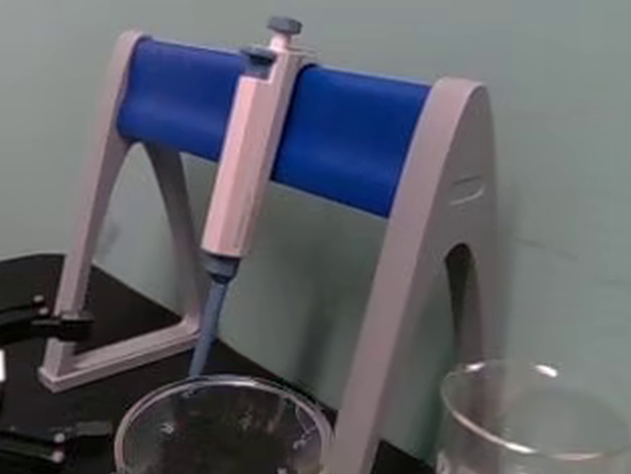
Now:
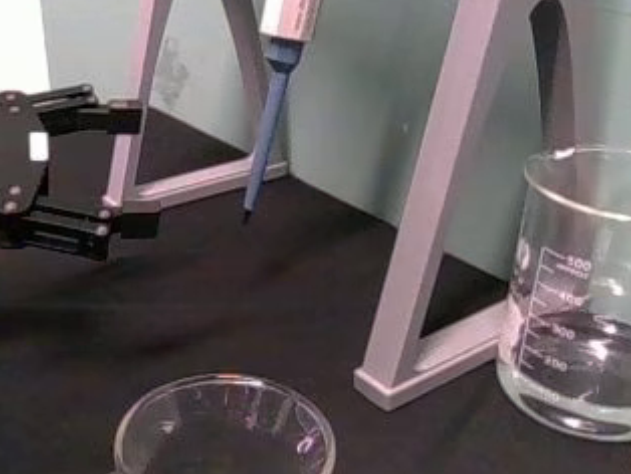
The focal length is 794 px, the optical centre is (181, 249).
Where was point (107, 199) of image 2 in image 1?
[44, 373]
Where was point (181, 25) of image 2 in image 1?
[114, 187]
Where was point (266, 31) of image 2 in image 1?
[207, 245]
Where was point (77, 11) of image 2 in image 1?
[9, 159]
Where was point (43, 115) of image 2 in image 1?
out of view
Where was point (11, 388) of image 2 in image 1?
out of view
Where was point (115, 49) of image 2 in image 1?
[47, 200]
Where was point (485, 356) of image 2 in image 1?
out of view
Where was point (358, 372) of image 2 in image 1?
out of view
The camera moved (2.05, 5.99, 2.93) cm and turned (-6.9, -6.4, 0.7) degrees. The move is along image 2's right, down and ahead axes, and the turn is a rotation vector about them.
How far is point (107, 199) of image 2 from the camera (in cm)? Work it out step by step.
Match in image 1: (44, 373)
Lens distortion: small
Without the rotation = (44, 373) rotated by (6.9, 6.4, -0.7) degrees = (136, 276)
Shift in y = 276 − 199 = 77 px
Pixels from centre = 276 − 249 = 27 px
Depth = (focal length × move down − pixels from centre × move ahead) / shift = (794 × 5.99 − 27 × 2.93) / 77 = (4756.06 − 79.11) / 77 = 4676.95 / 77 = 60.7 cm
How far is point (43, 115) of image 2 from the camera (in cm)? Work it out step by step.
Match in image 1: out of view, so can't triangulate
Depth ≈ 40.3 cm
